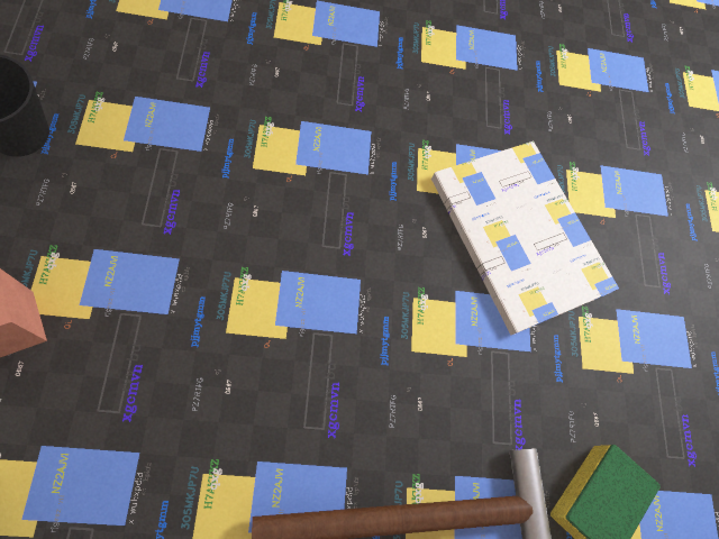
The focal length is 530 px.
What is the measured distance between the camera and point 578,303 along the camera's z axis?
599 millimetres

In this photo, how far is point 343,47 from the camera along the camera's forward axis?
27.34 inches

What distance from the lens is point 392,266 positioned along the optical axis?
0.597 m

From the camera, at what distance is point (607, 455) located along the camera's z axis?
0.523m

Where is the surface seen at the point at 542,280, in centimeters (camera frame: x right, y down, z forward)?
(20.9, 1.2, 60.2)

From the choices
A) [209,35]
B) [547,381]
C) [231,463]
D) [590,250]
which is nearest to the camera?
[231,463]

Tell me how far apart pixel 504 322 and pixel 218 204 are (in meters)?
0.349

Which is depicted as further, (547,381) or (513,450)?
(547,381)

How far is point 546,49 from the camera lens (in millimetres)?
748

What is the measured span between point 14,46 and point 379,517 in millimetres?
664

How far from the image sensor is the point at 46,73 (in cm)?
61.6

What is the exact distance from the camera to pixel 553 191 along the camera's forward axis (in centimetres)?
64.7

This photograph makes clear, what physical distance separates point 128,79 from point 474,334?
505mm

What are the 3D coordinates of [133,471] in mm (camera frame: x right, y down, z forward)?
(-210, 187, 488)

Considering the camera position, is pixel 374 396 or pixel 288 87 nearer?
pixel 374 396

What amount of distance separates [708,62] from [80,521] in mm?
991

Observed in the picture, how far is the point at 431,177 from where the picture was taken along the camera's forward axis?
642 mm
